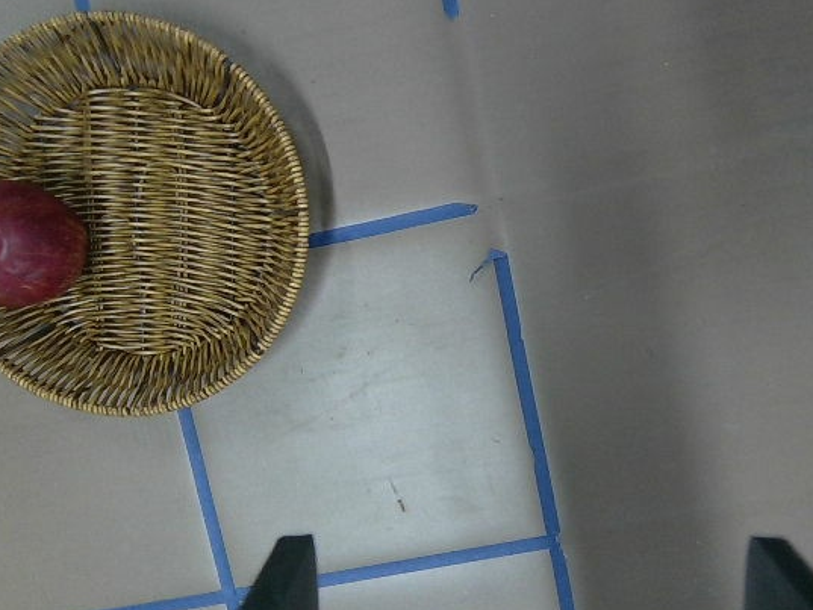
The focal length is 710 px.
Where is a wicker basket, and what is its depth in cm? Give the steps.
Pixel: (112, 109)
Edges: (139, 15), (139, 413)
Apparent size = 413 - 15 = 398 px
Real size: about 24.1 cm
Distance from the camera = focal length * real size / apparent size = 710 * 24.1 / 398 = 43.0 cm
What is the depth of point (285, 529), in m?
0.490
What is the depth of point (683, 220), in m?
0.454
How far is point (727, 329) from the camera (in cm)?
46.2
